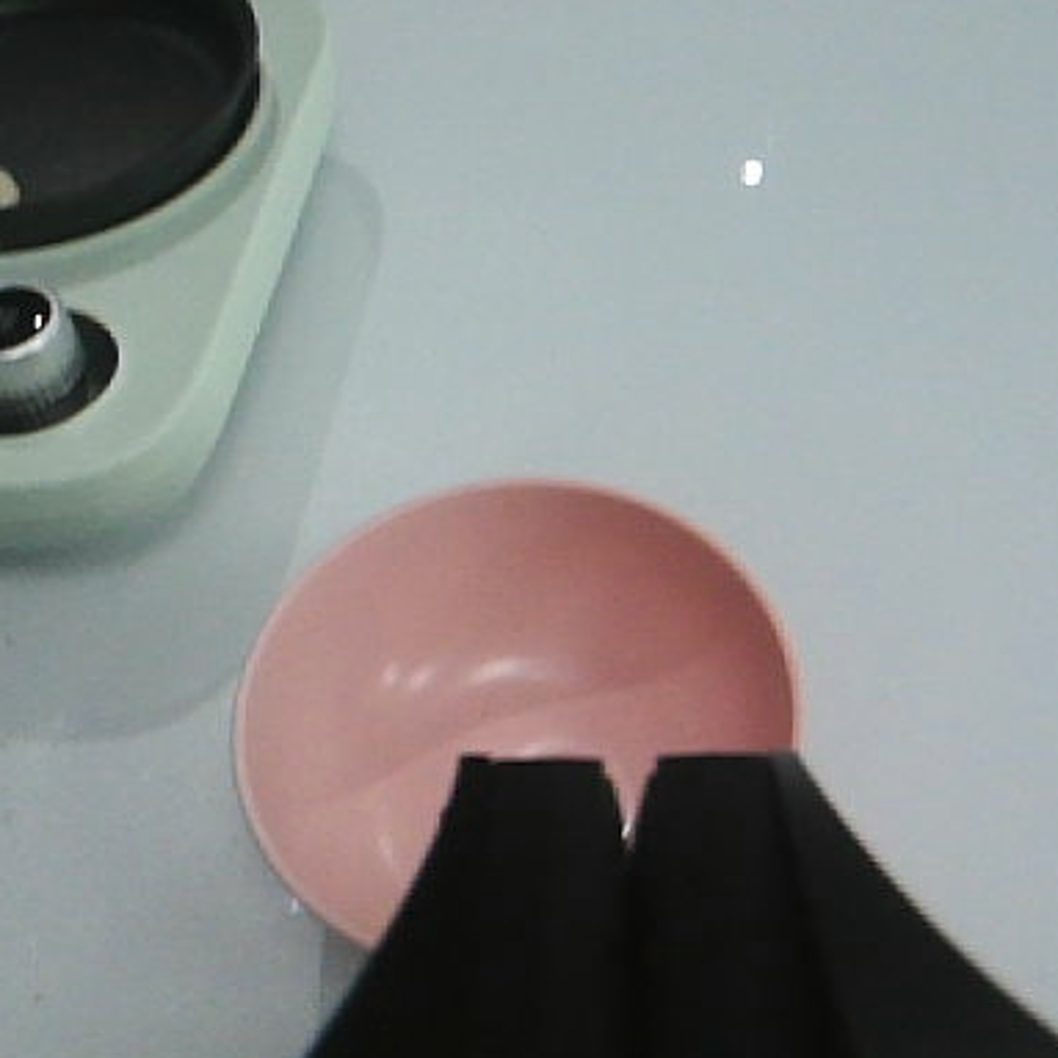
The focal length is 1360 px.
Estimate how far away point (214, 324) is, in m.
0.409
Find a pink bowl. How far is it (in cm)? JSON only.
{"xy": [512, 617], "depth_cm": 39.3}
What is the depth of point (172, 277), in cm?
42.2
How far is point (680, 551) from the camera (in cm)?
37.1
